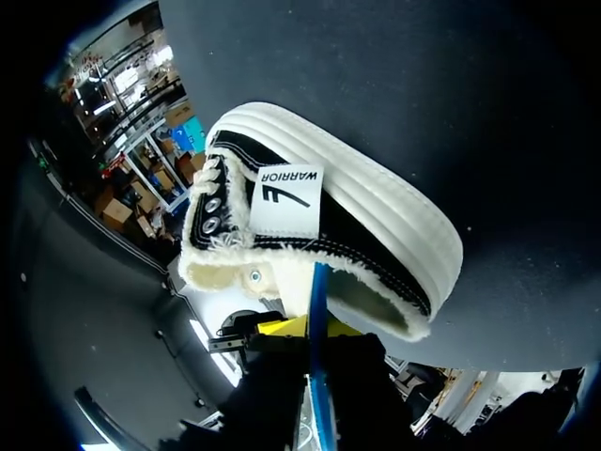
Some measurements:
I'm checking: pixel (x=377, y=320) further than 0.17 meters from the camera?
Nope
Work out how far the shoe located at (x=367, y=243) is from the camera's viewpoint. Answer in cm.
About 8.4 centimeters.
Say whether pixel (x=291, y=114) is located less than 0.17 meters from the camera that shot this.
Yep
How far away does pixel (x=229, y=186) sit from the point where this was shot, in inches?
Close to 4.3 inches.
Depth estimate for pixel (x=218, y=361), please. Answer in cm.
About 238.0 centimeters from the camera.
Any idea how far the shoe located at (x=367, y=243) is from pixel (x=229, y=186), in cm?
Roughly 8.7 centimeters in a straight line.
